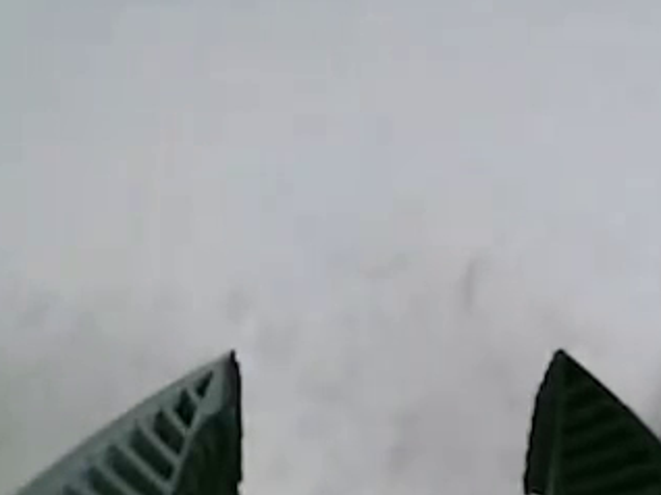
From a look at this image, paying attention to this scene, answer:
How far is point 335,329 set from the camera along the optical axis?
0.234 meters

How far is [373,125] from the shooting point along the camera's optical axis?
266 millimetres

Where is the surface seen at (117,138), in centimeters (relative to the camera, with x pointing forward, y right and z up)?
(25.6, -5.9, 3.0)

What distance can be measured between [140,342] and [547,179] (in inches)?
4.66

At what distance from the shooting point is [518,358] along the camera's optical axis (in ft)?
0.771

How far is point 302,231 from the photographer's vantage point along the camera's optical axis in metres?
0.247

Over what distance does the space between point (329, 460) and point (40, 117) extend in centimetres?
12.3

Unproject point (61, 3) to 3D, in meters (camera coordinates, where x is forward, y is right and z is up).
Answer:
(0.278, -0.081, 0.074)

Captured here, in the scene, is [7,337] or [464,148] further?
[464,148]

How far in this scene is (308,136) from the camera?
26.2cm

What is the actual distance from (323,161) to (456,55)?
0.187 ft

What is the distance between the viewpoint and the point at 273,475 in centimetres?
21.5

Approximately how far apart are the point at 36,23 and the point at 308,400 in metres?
0.140

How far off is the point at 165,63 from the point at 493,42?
99mm

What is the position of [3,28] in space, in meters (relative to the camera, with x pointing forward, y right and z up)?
(0.272, -0.096, 0.065)

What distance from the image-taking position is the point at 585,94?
279 millimetres

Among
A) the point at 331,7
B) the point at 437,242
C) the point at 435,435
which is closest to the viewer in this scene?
the point at 435,435

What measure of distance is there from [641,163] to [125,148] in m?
0.143

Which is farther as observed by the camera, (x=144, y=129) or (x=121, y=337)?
(x=144, y=129)

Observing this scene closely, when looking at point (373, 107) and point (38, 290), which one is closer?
point (38, 290)

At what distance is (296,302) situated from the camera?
236mm

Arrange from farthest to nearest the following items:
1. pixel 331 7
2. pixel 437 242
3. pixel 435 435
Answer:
pixel 331 7 > pixel 437 242 > pixel 435 435

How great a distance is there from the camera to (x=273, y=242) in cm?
24.4
